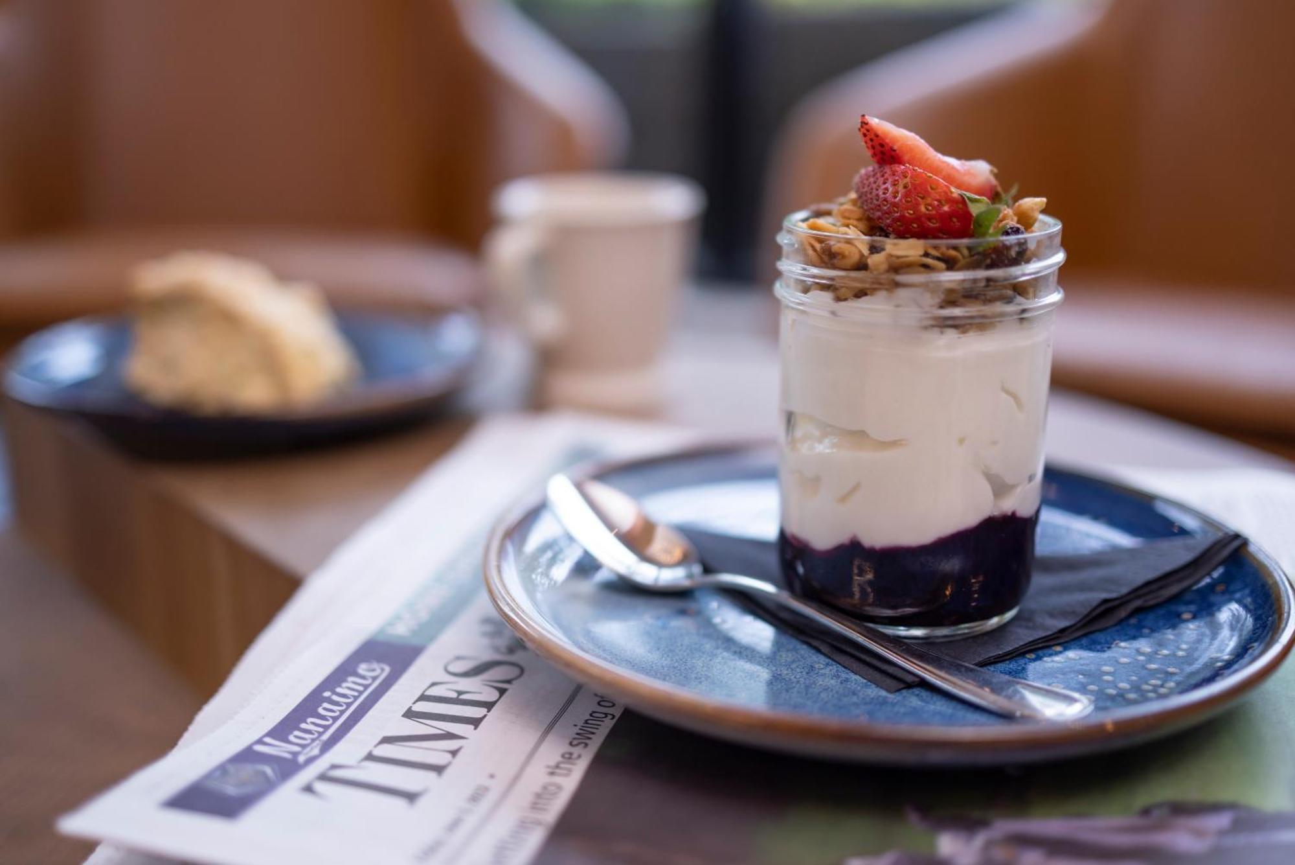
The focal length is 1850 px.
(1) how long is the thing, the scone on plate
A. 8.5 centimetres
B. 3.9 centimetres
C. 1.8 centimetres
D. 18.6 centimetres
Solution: A. 8.5 centimetres
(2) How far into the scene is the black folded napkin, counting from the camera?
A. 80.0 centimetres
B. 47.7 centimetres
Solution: B. 47.7 centimetres
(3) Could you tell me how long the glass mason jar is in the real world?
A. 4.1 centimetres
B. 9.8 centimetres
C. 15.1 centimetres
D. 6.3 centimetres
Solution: B. 9.8 centimetres
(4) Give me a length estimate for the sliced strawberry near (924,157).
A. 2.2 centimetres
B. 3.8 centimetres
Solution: B. 3.8 centimetres
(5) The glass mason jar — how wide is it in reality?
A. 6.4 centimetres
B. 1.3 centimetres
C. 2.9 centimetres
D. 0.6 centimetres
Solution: A. 6.4 centimetres
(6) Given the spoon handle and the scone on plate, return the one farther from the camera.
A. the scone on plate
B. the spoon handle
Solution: A. the scone on plate
